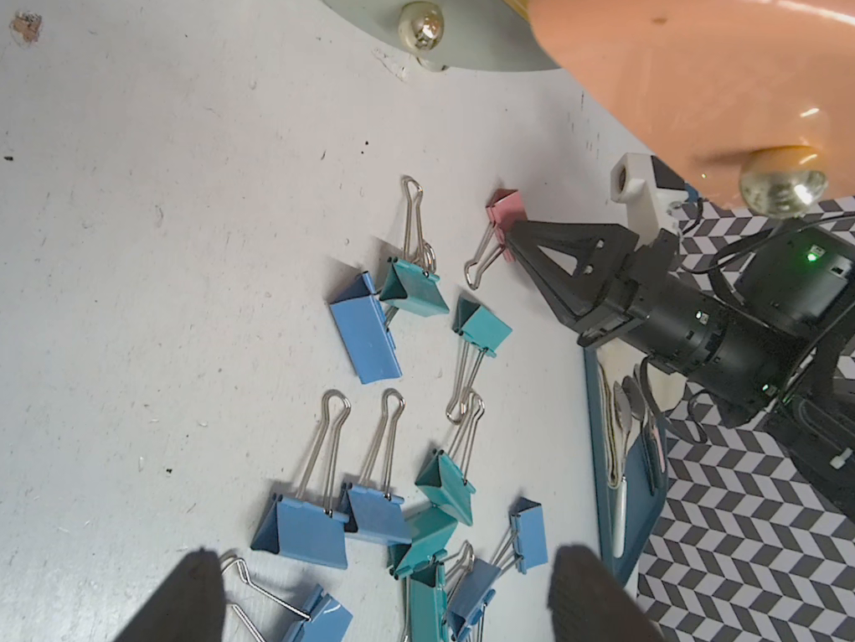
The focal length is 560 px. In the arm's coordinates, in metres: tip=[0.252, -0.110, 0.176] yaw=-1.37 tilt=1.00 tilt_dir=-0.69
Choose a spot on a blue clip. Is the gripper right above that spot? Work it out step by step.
Blue clip: at (305, 529)
Going straight down, the gripper lands at: (13, 422)
Error right in the image ≈ 0.130 m
Error up in the image ≈ -0.068 m
Image right, in the arm's axes = (cos(yaw), sin(yaw)) = (cos(-1.37), sin(-1.37)) = (0.199, -0.980)
Image up, in the arm's axes = (-sin(yaw), cos(yaw)) = (0.980, 0.199)
Move = error right * image right + error up * image up = 0.130 * (0.199, -0.980) + (-0.068) * (0.980, 0.199) = (-0.041, -0.141) m
Target = tip + move = (0.252, -0.110) + (-0.041, -0.141) = (0.211, -0.251) m
Distance to move = sqrt((-0.041)^2 + (-0.141)^2) = 0.147 m
Lined up (within 0.02 m)? 0.147 >= 0.02, so no
